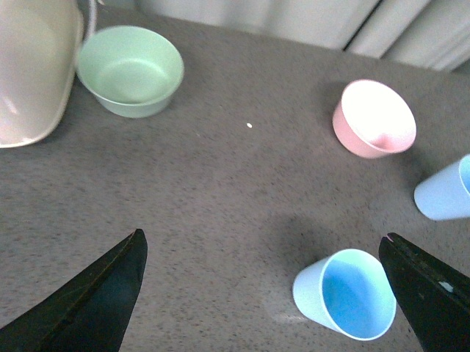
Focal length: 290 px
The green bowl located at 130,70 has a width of 5 in.
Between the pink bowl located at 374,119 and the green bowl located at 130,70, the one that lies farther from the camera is the pink bowl.
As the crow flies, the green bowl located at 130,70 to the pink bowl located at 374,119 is 14 in.
